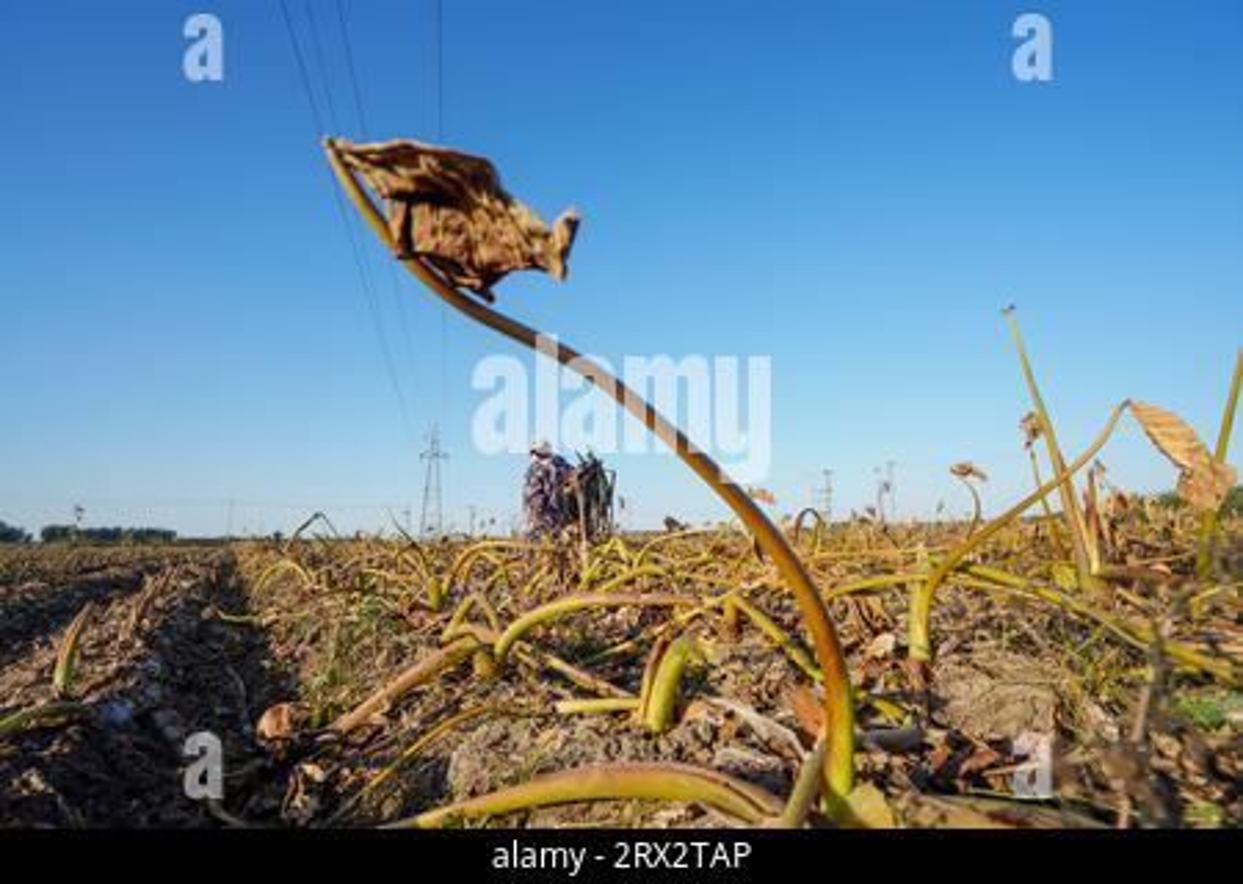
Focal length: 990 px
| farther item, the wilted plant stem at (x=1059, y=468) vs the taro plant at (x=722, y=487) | the wilted plant stem |
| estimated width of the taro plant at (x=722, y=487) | 32 centimetres |
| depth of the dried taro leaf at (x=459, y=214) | 61 centimetres |
